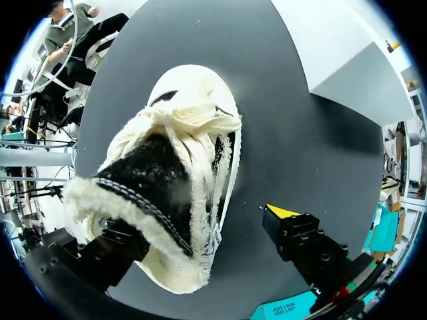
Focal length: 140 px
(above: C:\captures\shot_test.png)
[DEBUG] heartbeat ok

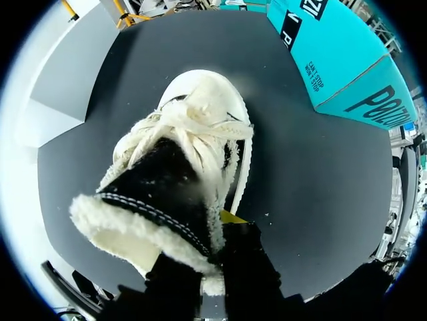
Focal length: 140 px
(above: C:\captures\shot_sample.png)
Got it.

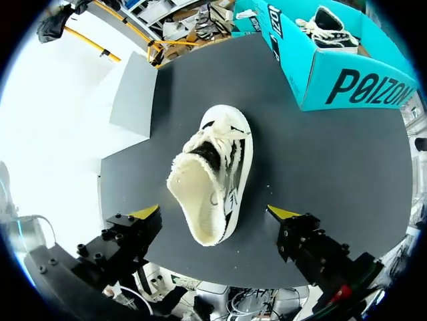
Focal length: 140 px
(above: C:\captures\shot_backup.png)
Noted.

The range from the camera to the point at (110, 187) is 44.5 centimetres.
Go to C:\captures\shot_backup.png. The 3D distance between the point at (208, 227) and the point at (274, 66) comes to 38.3 centimetres.
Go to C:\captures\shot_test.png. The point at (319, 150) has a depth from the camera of 15.3 centimetres.
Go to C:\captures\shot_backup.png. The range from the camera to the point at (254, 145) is 25.8 centimetres.
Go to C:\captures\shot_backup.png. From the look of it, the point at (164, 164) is 33.7 centimetres from the camera.
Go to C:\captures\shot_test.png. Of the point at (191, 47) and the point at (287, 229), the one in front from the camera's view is the point at (287, 229).
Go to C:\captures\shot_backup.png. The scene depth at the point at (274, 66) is 26.0 centimetres.
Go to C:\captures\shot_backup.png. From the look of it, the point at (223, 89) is 30.3 centimetres from the camera.
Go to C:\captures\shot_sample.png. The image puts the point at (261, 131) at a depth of 16.1 centimetres.
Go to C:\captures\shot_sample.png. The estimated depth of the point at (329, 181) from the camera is 15.1 centimetres.
